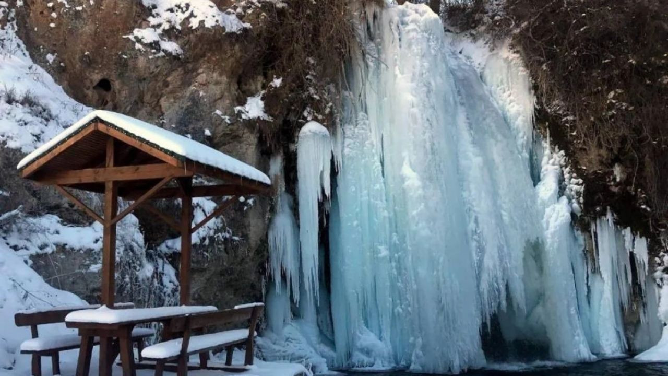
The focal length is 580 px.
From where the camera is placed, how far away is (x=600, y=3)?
1430 cm

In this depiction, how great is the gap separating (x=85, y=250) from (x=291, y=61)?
587 cm

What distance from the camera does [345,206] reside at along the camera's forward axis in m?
11.7

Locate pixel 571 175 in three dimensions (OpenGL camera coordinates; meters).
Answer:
(5.57, 0.30, -13.52)

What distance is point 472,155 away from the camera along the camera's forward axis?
1272 cm

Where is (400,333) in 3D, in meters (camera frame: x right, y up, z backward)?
(1.29, -2.82, -11.14)

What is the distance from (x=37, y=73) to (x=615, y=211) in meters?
12.6

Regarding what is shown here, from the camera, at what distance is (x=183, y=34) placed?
11.3 metres

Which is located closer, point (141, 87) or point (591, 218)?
point (141, 87)

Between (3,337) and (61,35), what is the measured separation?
6.44 meters

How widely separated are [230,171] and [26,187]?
4302 mm

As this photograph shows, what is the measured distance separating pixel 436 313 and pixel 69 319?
277 inches

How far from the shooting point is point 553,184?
1307 cm

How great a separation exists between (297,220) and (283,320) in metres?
2.02

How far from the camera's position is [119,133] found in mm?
5895

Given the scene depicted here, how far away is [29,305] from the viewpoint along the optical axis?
7.61 metres

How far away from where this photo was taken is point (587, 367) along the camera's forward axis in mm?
11086

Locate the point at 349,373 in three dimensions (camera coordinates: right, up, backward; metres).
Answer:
(0.29, -3.39, -10.56)

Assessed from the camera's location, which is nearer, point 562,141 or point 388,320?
point 388,320

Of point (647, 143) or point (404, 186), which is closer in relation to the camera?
point (404, 186)

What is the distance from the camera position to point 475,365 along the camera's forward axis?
11016mm
